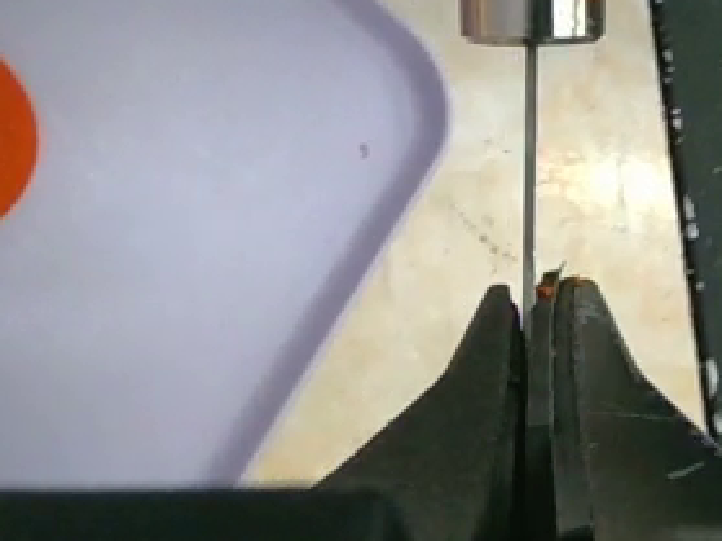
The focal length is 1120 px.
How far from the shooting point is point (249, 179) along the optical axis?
1.155 feet

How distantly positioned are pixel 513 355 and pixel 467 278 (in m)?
0.268

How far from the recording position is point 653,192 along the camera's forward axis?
0.437 metres

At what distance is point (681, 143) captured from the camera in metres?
0.448

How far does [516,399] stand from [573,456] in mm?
16

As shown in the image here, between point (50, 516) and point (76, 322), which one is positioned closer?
point (50, 516)

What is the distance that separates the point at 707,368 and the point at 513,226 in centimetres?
10.4

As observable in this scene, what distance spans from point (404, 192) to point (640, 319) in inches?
4.43

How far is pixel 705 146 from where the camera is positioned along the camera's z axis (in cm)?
45.4

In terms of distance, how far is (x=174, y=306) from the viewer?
33.4cm

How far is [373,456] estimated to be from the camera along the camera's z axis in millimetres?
94

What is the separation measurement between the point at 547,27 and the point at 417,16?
0.273 meters

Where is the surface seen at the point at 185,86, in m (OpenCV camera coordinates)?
(-0.052, -0.056, 0.348)

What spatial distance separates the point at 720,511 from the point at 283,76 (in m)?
0.301

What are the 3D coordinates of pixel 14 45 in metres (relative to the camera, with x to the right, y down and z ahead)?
(-0.095, -0.064, 0.327)

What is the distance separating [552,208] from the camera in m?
0.410

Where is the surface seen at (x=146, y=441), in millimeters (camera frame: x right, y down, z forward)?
(-56, 46, 324)

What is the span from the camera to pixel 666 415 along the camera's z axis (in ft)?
0.330

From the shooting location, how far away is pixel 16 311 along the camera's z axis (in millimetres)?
314
